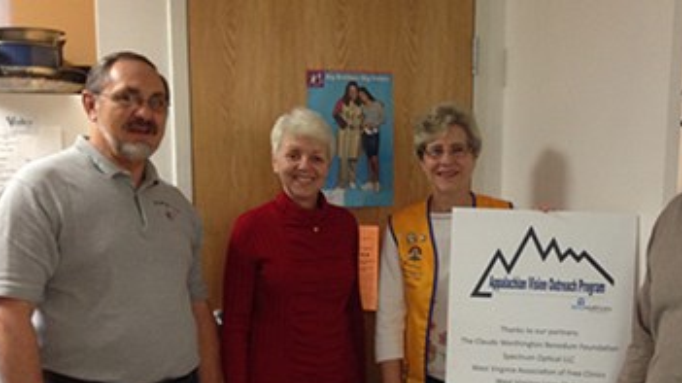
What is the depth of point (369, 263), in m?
2.552
